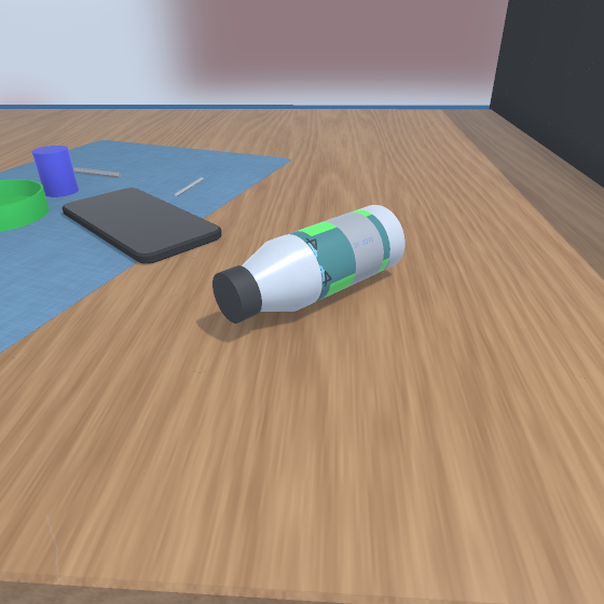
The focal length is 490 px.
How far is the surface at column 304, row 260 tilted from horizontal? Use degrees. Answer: 47
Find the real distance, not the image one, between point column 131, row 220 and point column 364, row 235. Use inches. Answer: 8
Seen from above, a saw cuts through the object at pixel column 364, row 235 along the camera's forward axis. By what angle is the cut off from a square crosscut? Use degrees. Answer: 41
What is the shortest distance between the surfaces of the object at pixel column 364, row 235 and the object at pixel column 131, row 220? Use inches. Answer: 4
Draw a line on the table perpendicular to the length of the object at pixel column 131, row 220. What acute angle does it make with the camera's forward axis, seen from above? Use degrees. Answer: 46
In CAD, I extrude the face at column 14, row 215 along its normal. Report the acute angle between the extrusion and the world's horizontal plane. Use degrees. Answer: 1
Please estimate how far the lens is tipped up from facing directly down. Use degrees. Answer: 59
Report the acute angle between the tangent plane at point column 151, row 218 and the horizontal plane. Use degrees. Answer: 0
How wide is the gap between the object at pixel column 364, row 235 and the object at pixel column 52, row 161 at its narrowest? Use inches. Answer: 11
